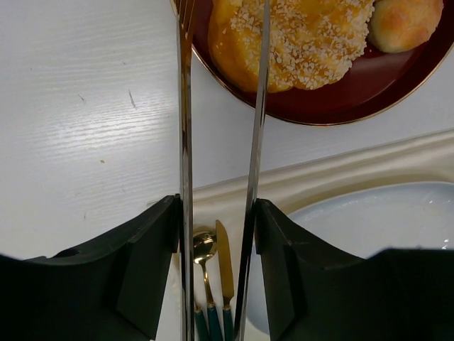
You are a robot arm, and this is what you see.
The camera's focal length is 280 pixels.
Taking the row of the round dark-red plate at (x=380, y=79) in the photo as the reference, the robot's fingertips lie below it.
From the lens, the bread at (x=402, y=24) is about 249 mm away.
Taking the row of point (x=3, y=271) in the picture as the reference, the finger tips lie above it.
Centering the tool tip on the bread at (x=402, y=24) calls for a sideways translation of 163 mm to the right.
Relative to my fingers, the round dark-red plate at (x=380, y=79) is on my right.
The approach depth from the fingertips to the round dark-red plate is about 183 mm.
